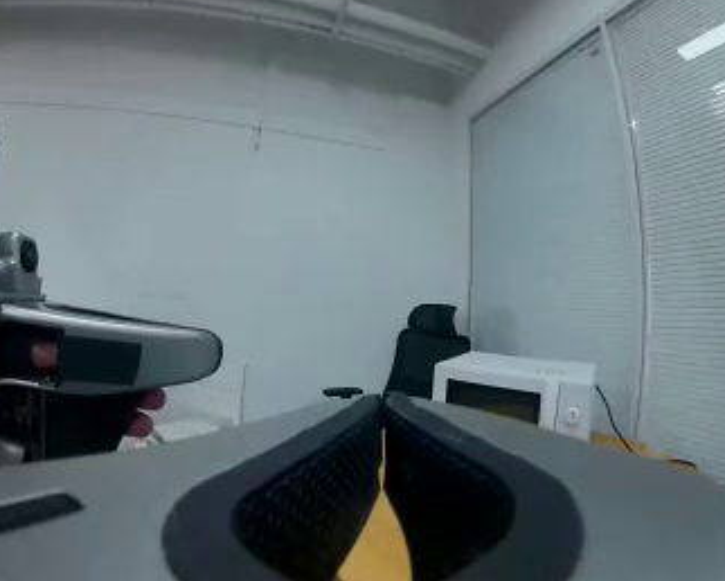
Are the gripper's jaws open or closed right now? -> The gripper looks closed, or very nearly so, with its tips together.
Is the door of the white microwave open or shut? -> It looks shut
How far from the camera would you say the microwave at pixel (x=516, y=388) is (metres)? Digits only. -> 0.84
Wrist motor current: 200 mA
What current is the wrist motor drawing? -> 200 mA
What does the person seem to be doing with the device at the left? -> Holding or operating a hand-held gripper
